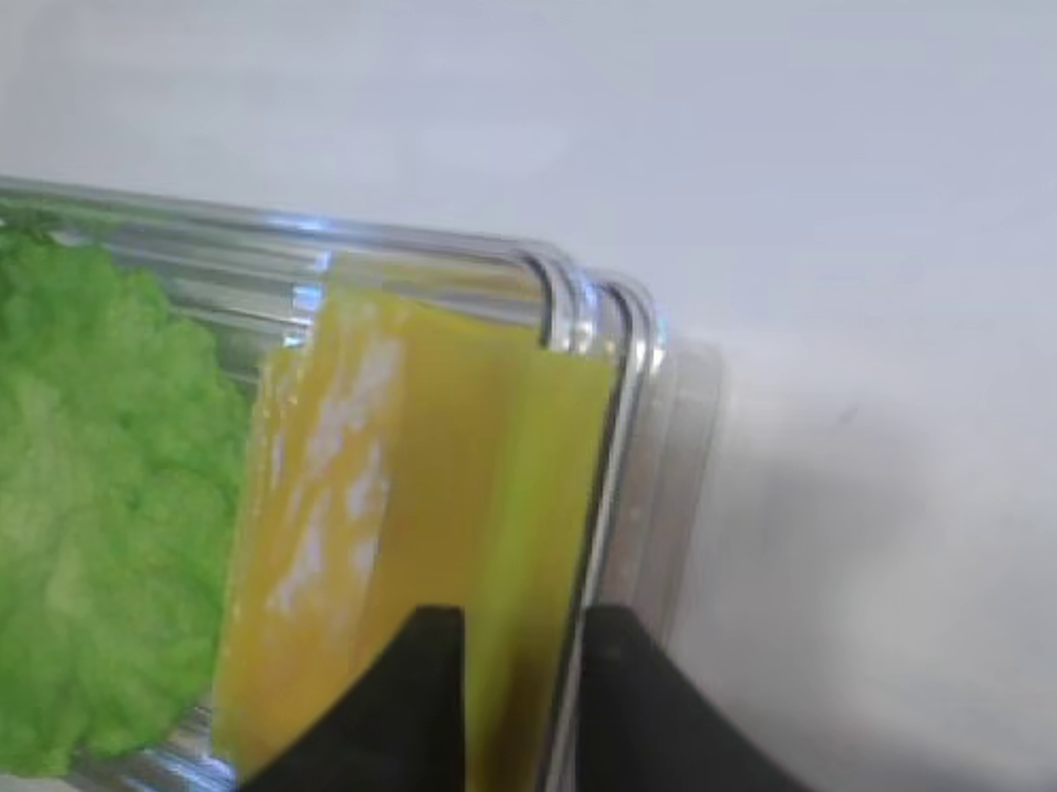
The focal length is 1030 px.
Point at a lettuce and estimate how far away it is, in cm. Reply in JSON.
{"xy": [43, 423], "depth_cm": 23.6}
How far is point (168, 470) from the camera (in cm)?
22.2
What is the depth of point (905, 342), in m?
0.175
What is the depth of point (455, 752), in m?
0.108
